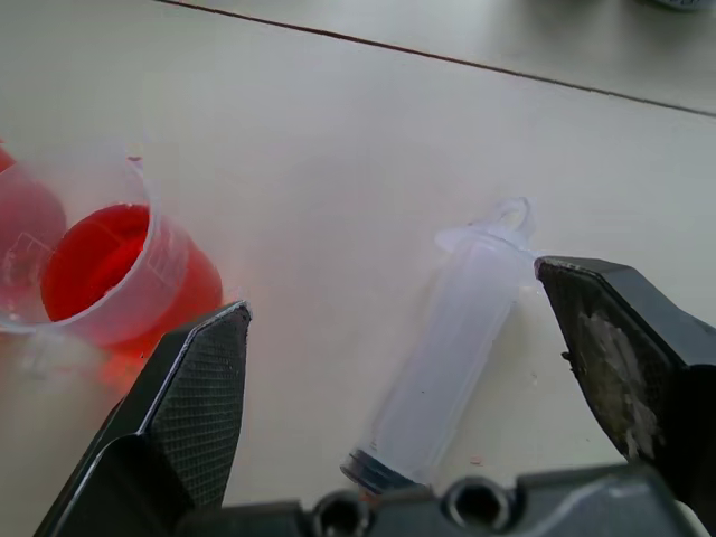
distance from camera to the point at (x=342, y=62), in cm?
28.2 centimeters
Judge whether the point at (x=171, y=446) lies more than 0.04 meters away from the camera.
yes
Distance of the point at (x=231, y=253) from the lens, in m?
0.234 meters
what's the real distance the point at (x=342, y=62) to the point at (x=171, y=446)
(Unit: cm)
27.1 centimeters
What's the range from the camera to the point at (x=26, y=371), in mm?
215 millimeters
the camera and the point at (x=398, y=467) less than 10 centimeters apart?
no
